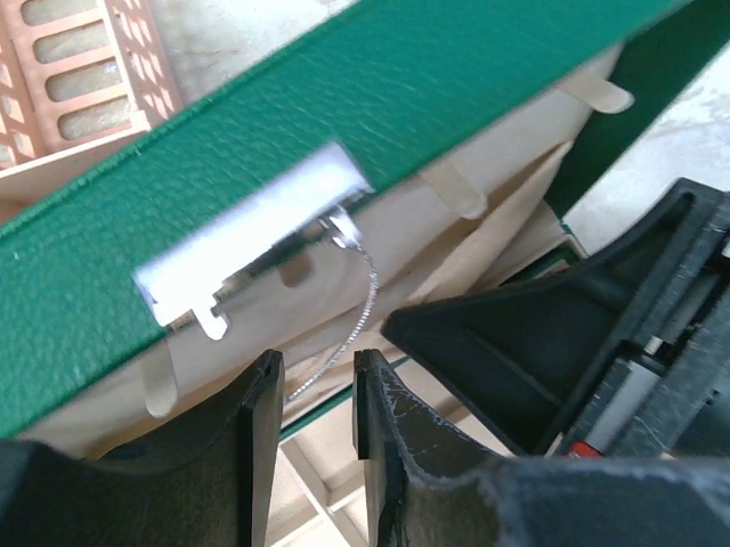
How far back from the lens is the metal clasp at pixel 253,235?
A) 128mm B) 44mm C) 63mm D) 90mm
C
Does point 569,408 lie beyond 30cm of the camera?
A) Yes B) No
B
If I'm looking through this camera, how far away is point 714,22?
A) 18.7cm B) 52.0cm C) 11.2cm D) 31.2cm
C
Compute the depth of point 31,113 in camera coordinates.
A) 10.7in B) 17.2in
A
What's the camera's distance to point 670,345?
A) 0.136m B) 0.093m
A
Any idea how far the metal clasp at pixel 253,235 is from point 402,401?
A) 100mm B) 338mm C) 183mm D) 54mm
D
